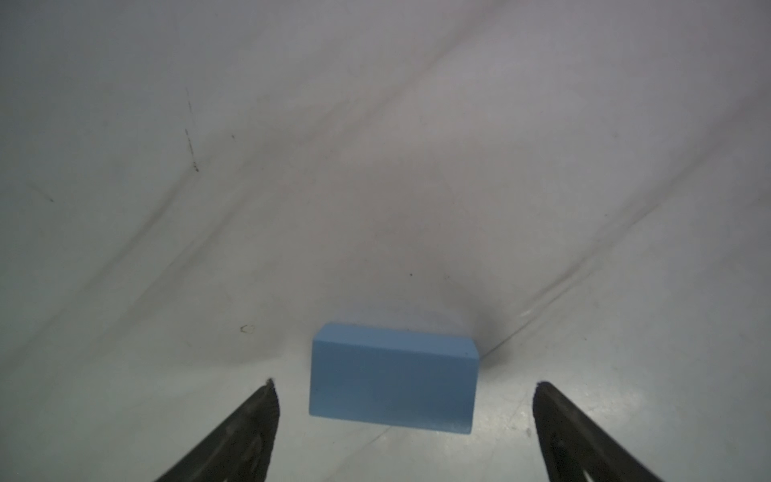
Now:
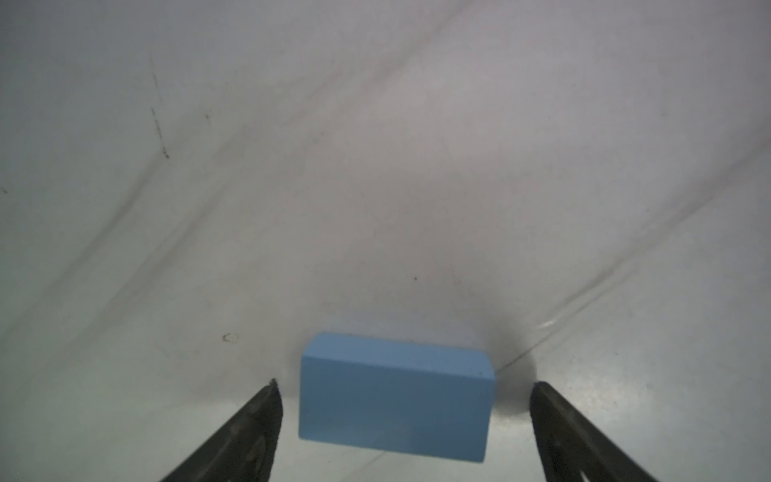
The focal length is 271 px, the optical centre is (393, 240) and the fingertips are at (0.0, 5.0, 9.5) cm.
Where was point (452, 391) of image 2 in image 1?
[442, 369]
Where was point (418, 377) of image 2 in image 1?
[412, 357]
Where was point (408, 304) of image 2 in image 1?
[404, 297]
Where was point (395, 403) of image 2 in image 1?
[393, 380]
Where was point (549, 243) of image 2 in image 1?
[525, 243]
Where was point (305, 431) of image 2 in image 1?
[315, 409]
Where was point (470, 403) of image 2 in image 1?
[457, 381]
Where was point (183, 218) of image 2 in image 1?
[209, 223]
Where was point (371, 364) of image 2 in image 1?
[373, 346]
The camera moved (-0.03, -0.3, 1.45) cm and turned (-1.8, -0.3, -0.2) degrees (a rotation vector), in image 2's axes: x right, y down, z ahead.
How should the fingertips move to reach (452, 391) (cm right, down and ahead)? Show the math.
Match in image 1: (442, 369)
Lens distortion: small
Corrected for the turn = (442, 369) rotated by (1.8, 0.3, 0.2) degrees = (442, 359)
Parallax in y = 359 - 391 = -32 px
Pixels from centre = 359 - 240 = 119 px
Depth = (focal length × move down - pixels from centre × move ahead) / parallax = (271 × (-0.3) - 119 × 1.45) / (-32) = (-81.3 - 172.55) / (-32) = -253.85 / (-32) = 7.9 cm
Right of the camera ≈ 1.7 cm
Down from the camera ≈ 4.1 cm
Offset = (right, down, depth) - fingertips = (1.7, 4.1, 7.9) - (0.0, 5.0, 9.5) = (1.7, -0.9, -1.6) cm
Between the fingers? maybe
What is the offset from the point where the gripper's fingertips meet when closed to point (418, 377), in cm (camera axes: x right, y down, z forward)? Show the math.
Match in image 1: (412, 357)
Lens distortion: small
Corrected for the turn = (412, 357) rotated by (1.8, 0.3, 0.2) degrees = (413, 347)
Parallax in y = 347 - 377 = -30 px
Pixels from centre = 347 - 240 = 107 px
Depth = (focal length × move down - pixels from centre × move ahead) / parallax = (271 × (-0.3) - 107 × 1.45) / (-30) = (-81.3 - 155.15) / (-30) = -236.45 / (-30) = 7.9 cm
Right of the camera ≈ 0.7 cm
Down from the camera ≈ 3.7 cm
Offset = (right, down, depth) - fingertips = (0.7, 3.7, 7.9) - (0.0, 5.0, 9.5) = (0.7, -1.3, -1.6) cm
Between the fingers? no
